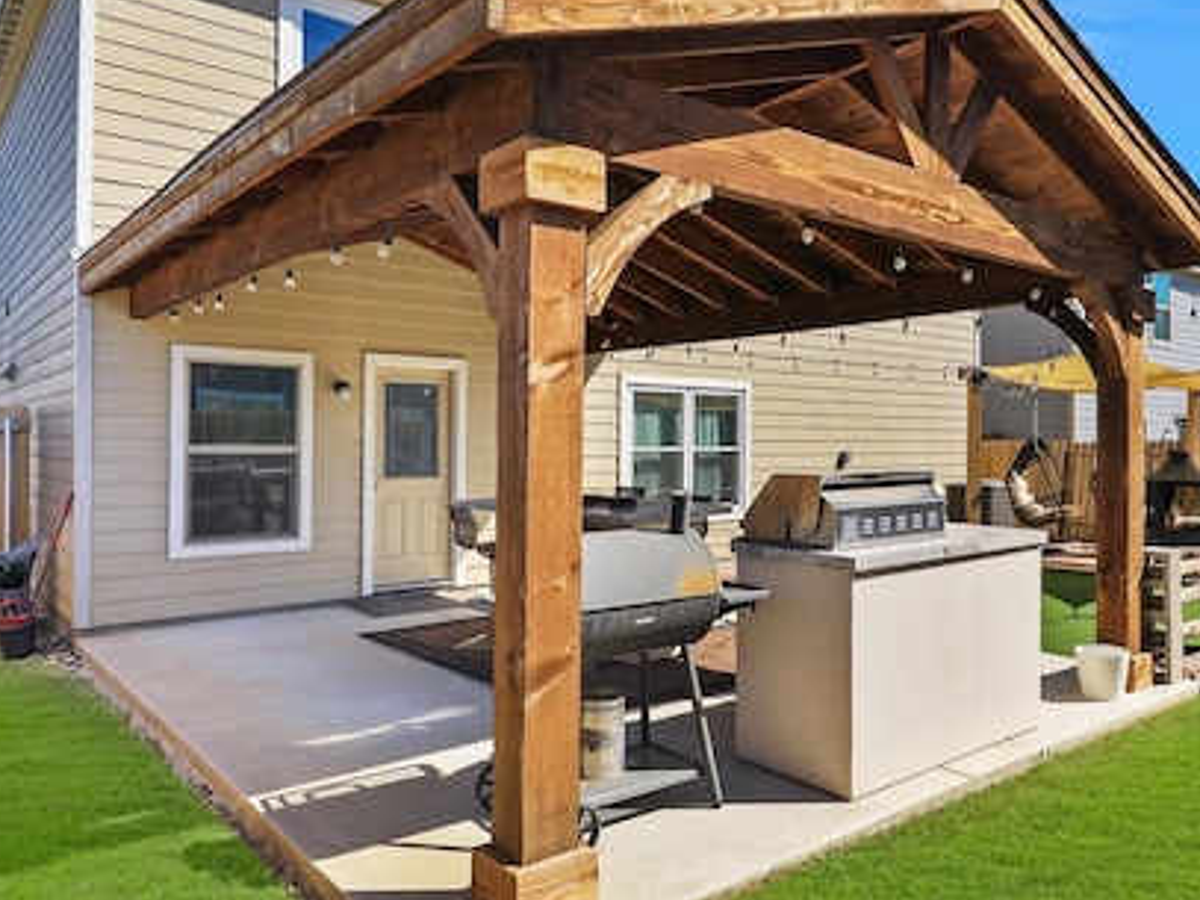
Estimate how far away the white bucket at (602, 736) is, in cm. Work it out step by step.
Opposite edges: (602, 690), (601, 782)
Physical size ≈ 32.1 cm
Apparent size = sqrt((602 - 601)^2 + (782 - 690)^2) = 92 px
Focal length ≈ 940 px
Distance = focal length * physical size / apparent size = 940 * 32.1 / 92 = 328.0 cm
